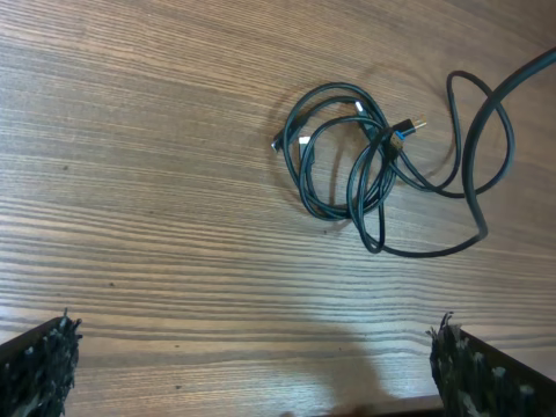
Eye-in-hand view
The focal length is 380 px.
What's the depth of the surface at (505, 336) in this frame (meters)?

About 0.54 meters from the camera.

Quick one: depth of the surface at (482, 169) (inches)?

That's 19 inches.

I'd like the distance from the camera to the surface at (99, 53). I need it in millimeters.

It's roughly 302 millimeters from the lens.

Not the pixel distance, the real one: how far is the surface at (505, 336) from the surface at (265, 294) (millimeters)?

380 millimeters

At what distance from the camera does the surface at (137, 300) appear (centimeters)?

Roughly 34 centimeters.

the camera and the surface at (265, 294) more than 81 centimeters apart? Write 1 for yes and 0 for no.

0

